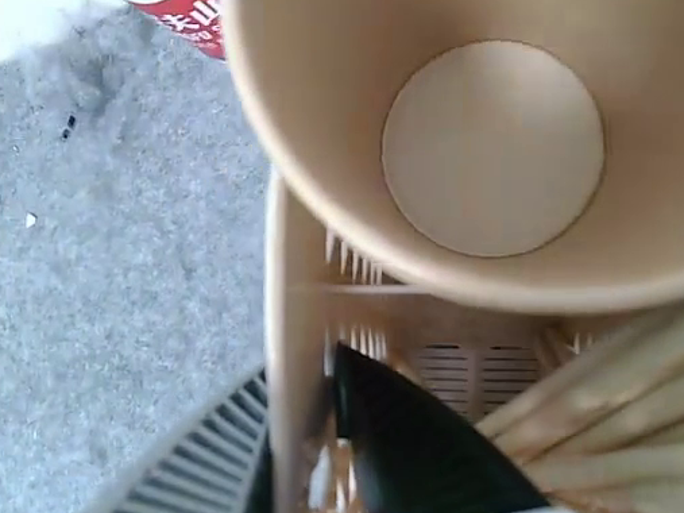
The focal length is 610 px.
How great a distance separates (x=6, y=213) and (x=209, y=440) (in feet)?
0.62

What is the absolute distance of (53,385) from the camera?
0.790 feet

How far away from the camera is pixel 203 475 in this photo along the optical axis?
8.9cm

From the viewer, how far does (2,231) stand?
0.796ft

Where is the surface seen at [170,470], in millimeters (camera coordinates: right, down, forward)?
(-25, 31, 90)

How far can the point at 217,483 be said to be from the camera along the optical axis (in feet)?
0.29

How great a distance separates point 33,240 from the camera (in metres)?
0.24

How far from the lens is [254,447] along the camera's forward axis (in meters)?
0.09

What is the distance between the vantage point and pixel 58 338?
240 millimetres

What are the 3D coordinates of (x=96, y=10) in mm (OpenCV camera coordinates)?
(-88, -89, 224)

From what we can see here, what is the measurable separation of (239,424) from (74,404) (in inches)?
6.56

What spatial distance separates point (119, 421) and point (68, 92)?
0.12 meters

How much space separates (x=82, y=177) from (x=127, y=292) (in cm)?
4.6

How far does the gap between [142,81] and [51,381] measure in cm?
11.9

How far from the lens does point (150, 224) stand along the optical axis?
8.95 inches

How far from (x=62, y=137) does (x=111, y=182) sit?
0.087ft

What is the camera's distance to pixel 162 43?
219 millimetres

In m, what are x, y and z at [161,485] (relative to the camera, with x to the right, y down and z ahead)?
(-0.025, 0.032, 0.087)
